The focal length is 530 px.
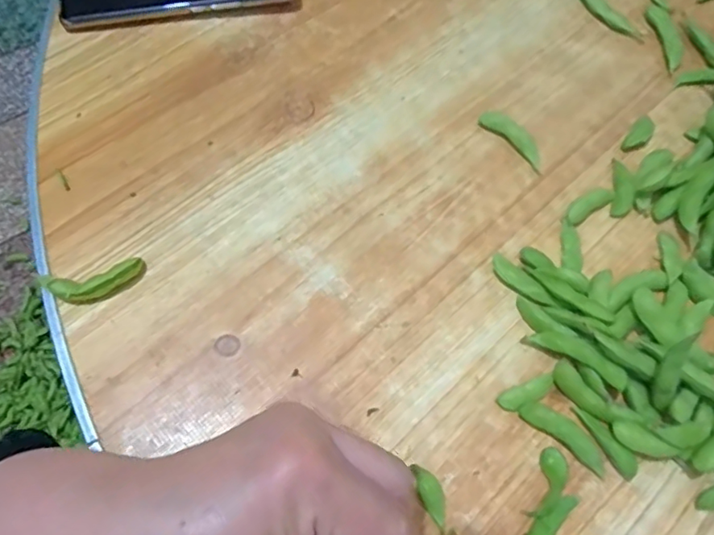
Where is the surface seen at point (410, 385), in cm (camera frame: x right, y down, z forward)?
(2.8, 6.3, 28.3)

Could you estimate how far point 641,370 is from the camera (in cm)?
26.7

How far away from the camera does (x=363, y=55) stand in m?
0.379

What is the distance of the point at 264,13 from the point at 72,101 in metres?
0.146

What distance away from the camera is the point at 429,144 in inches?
13.77

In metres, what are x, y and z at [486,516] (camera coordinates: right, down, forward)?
(0.062, 0.120, 0.257)

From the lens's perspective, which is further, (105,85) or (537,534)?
(105,85)

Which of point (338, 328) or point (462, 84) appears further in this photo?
point (462, 84)

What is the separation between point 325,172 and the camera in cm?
33.8

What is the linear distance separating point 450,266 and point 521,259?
0.140 ft

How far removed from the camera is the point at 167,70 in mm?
364

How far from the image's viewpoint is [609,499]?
26.2cm

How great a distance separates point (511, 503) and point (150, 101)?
12.75 inches

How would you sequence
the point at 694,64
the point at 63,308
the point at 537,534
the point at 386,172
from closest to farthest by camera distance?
the point at 537,534, the point at 63,308, the point at 386,172, the point at 694,64

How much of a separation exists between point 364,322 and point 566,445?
0.395ft

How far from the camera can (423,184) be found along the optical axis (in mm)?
337

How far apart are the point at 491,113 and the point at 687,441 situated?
0.731ft

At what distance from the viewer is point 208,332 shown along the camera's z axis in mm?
290

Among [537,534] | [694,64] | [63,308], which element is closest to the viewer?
[537,534]

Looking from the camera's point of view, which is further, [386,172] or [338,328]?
[386,172]

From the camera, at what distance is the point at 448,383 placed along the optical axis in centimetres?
28.4

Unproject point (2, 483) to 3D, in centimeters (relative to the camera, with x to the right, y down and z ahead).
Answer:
(-12.1, 7.3, 18.2)

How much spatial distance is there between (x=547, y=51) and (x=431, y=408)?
10.84 inches
